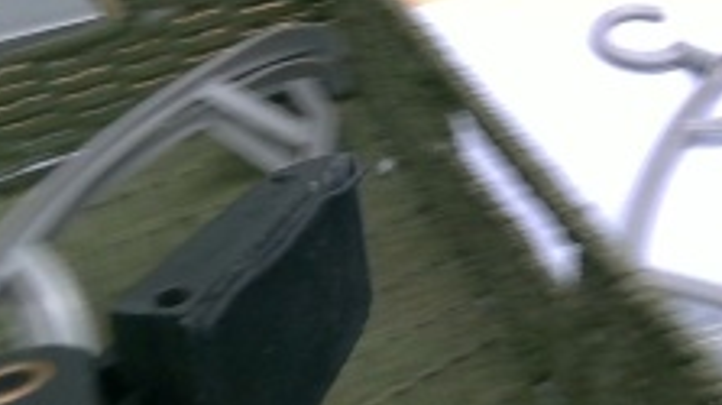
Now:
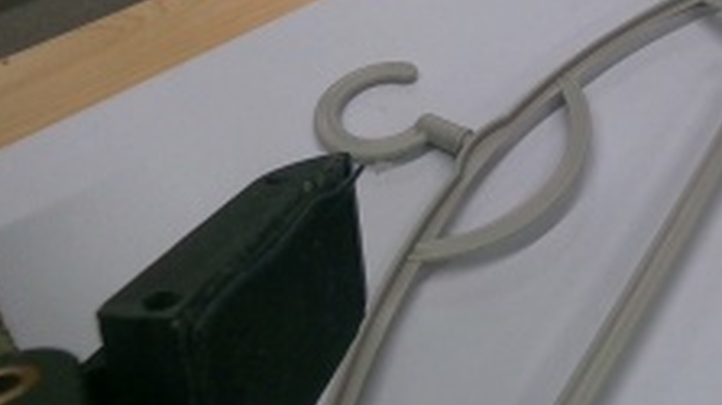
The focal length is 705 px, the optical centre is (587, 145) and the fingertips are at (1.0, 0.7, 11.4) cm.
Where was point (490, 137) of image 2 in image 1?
out of view
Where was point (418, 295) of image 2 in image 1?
[685, 154]
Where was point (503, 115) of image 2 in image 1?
out of view
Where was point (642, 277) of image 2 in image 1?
out of view
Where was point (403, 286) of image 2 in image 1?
[674, 146]
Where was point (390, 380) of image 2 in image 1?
[665, 200]
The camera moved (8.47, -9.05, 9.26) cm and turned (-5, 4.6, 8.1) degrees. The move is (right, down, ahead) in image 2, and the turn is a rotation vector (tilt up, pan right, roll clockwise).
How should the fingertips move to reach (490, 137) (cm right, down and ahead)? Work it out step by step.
Match in image 1: out of view, so can't triangulate
Depth ≈ 31.8 cm
Right of the camera = (x - centre x) × depth / focal length = (490 - 587) × 31.8 / 705 = -4.4 cm
Down from the camera = (y - centre y) × depth / focal length = (137 - 145) × 31.8 / 705 = -0.4 cm
Offset = (right, down, depth) - fingertips = (-4.4, -0.4, 31.8) - (1.0, 0.7, 11.4) = (-5.4, -1.1, 20.4) cm
Between the fingers? no
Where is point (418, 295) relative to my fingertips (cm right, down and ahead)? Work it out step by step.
Match in image 1: (685, 154)
Lens distortion: small
With the camera's turn undone = (685, 154) rotated by (5, -4.6, -8.1) degrees = (624, 83)
Shift in y = 83 - 295 = -212 px
Pixels from centre = 83 - 145 = -62 px
Depth = (focal length × move down - pixels from centre × move ahead) / shift = (705 × (-9.05) - (-62) × 9.26) / (-212) = (-6380.25 - (-574.12)) / (-212) = -5806.13 / (-212) = 27.4 cm
Right of the camera = (x - centre x) × depth / focal length = (418 - 587) × 27.4 / 705 = -6.6 cm
Down from the camera = (y - centre y) × depth / focal length = (295 - 145) × 27.4 / 705 = 5.8 cm
Offset = (right, down, depth) - fingertips = (-6.6, 5.8, 27.4) - (1.0, 0.7, 11.4) = (-7.6, 5.1, 16.0) cm
Between the fingers? no
